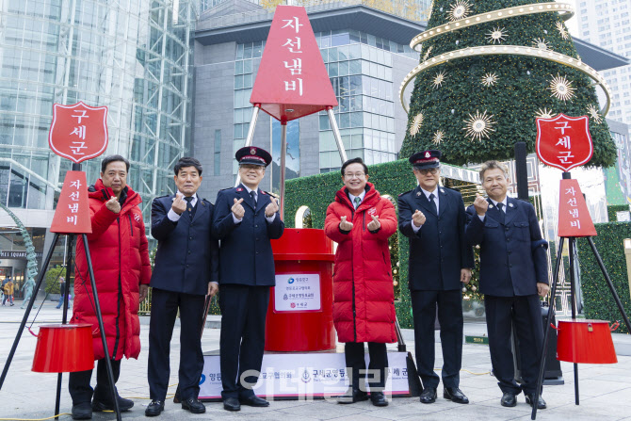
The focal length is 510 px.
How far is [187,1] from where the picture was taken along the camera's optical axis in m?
40.8

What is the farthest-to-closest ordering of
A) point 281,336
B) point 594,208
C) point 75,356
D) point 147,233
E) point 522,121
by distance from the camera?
point 147,233 → point 594,208 → point 522,121 → point 281,336 → point 75,356

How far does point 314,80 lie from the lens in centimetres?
552

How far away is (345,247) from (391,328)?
73 centimetres

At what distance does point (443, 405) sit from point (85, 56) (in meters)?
35.5

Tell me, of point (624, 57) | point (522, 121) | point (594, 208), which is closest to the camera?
point (522, 121)

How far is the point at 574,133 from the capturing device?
14.4 ft

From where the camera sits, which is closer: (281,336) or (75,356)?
(75,356)

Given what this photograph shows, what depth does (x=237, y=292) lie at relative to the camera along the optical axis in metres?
3.94

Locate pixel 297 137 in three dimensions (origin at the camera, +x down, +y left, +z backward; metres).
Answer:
(-5.09, 1.27, -35.47)

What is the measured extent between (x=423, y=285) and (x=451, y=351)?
57 centimetres

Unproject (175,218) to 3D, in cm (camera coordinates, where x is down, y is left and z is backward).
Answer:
(6, 103, -378)

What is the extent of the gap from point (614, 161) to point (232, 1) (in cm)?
4047

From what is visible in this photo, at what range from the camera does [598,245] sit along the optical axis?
9.01 m

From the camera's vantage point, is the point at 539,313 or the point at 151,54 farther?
the point at 151,54

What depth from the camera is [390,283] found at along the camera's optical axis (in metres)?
4.12

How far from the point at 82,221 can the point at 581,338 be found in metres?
3.63

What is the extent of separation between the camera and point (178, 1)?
40.5m

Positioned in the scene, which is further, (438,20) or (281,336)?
(438,20)

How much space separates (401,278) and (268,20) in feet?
111

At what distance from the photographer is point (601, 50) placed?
45812mm

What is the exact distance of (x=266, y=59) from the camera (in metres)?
5.46

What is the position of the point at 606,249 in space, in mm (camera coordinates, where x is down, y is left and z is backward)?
(673, -5065, -8930)
